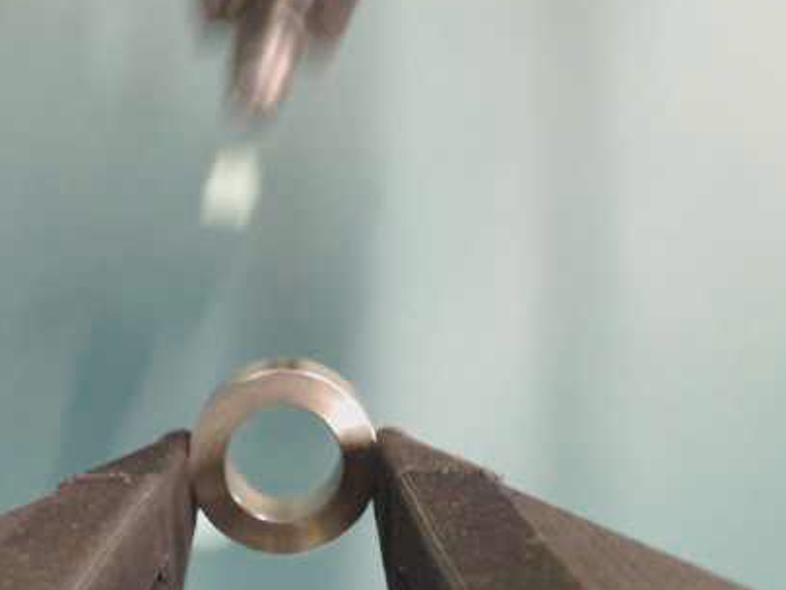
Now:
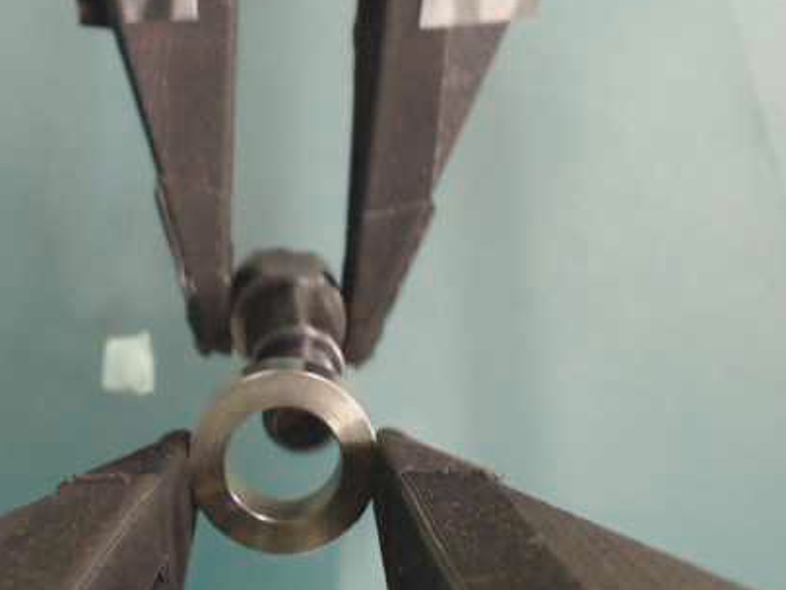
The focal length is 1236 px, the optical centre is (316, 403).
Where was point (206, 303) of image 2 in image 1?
moved
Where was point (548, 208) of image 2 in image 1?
[604, 89]
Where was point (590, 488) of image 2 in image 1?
[637, 333]
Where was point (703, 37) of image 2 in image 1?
out of view
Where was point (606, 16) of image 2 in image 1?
out of view
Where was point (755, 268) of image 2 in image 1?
out of view
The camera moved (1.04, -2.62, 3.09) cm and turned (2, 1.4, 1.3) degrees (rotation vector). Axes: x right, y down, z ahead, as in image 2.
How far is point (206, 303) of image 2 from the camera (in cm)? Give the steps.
Match in image 1: it moved, so can't triangulate
Estimated depth ≈ 16.8 cm
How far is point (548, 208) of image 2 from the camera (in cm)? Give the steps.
Match in image 1: (604, 89)
Lens distortion: small
Without the rotation = (604, 89) rotated by (-2, -1.4, -1.3) degrees = (564, 130)
Parallax in y = 130 - 208 = -78 px
Pixels from centre = 130 - 403 = -273 px
Depth = (focal length · move down - pixels from centre · move ahead) / parallax = (1236 · (-2.62) - (-273) · 3.09) / (-78) = (-3238.32 - (-843.57)) / (-78) = -2394.75 / (-78) = 30.7 cm
